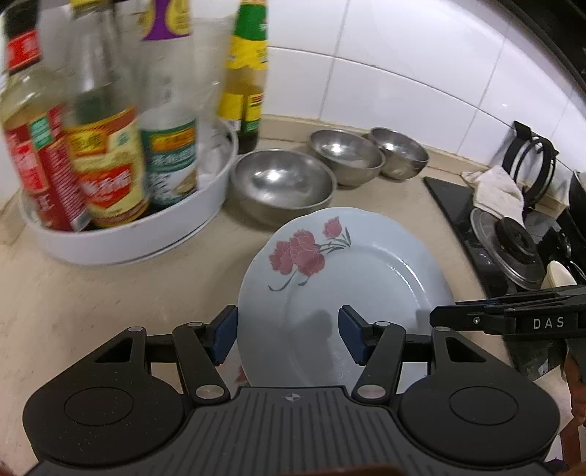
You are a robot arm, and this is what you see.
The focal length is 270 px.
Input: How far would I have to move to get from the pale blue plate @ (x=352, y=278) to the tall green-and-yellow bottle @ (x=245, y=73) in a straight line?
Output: 30.2 cm.
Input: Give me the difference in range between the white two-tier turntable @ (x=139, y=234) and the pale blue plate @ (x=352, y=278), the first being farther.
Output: 3.1 cm.
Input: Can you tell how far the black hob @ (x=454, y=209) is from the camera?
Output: 42.1 cm.
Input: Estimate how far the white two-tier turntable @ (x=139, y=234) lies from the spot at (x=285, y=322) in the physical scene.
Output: 15.7 cm.
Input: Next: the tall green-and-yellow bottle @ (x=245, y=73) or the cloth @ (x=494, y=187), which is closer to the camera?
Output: The tall green-and-yellow bottle.
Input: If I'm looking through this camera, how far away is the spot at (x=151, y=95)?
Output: 17.9 cm.
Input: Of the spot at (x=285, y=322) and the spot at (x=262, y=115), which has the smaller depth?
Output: The spot at (x=285, y=322).
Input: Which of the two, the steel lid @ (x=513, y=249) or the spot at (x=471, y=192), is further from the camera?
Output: The spot at (x=471, y=192).
